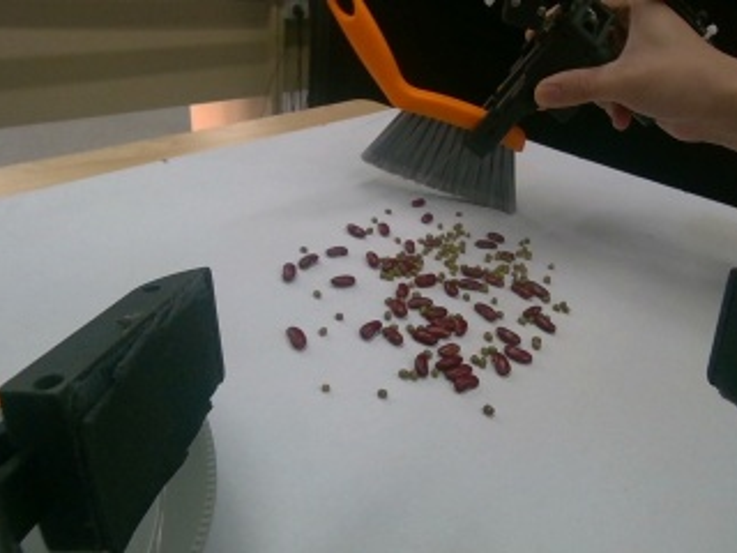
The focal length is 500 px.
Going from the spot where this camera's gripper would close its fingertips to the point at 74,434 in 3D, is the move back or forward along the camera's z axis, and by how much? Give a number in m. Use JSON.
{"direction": "back", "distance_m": 0.052}

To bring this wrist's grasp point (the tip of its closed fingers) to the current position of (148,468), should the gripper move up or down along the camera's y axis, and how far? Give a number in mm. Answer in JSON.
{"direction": "down", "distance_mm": 24}

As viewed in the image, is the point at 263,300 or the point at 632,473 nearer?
the point at 632,473

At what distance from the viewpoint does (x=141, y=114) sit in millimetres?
1592

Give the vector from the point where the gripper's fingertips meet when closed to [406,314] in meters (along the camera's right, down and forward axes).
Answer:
(0.004, 0.021, 0.193)

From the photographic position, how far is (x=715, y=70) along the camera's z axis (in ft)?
1.021

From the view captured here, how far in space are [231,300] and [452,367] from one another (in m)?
0.135

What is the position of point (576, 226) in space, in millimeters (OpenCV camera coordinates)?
(188, -45, 437)

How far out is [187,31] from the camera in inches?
62.01

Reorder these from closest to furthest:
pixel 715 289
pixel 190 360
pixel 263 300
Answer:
pixel 190 360 < pixel 263 300 < pixel 715 289

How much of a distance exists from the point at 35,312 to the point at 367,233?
211mm

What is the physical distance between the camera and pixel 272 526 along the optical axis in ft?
0.622

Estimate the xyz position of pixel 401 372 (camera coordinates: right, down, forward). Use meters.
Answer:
(0.018, 0.050, 0.261)

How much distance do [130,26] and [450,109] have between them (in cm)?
140.4

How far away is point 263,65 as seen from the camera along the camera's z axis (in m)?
1.816

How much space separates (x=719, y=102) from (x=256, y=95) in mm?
1747

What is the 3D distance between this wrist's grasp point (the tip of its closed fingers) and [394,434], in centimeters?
14.0

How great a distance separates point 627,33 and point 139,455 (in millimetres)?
399

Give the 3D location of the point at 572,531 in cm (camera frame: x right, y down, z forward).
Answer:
(8.3, 10.4, 19.6)

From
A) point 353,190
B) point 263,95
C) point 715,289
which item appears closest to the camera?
point 715,289

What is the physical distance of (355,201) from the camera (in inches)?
16.96

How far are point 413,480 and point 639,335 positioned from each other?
191 mm

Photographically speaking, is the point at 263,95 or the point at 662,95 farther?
the point at 263,95

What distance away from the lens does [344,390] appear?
25.1cm

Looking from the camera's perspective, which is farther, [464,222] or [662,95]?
[464,222]

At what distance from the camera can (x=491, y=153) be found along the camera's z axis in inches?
16.82

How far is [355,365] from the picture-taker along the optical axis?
0.872ft
